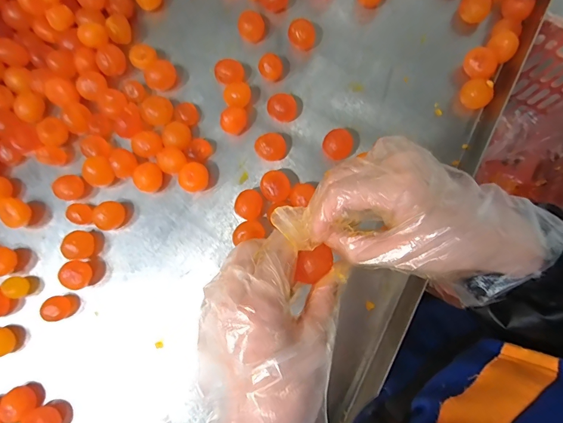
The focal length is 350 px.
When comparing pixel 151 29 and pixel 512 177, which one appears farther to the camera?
pixel 512 177

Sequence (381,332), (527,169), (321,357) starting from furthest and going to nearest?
(527,169), (381,332), (321,357)

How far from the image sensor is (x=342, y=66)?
0.408 metres

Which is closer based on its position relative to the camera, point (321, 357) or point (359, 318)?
point (321, 357)

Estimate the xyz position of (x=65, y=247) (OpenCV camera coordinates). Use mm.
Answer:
(-220, 36, 361)

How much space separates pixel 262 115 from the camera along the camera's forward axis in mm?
399

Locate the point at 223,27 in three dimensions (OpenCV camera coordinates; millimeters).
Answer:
(-68, -215, 415)

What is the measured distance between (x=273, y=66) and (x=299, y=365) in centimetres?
30.9

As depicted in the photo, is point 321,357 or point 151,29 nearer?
point 321,357

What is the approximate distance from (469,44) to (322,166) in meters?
0.228

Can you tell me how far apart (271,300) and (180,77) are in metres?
0.315

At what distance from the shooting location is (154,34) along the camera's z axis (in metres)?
0.423

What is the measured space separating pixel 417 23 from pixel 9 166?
0.499 metres

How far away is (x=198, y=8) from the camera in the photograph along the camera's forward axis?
0.423m

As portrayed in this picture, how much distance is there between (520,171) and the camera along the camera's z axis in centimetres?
71.1

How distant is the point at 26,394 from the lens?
35.1 cm

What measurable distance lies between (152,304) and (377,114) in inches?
12.59

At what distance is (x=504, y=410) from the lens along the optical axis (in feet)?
0.683

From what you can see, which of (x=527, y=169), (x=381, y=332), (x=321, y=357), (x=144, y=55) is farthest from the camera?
(x=527, y=169)

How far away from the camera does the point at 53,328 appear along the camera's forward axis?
1.217 feet

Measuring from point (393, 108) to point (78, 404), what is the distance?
456 mm

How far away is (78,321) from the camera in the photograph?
368 mm

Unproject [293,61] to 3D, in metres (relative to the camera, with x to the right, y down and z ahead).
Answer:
(0.014, -0.173, 0.408)
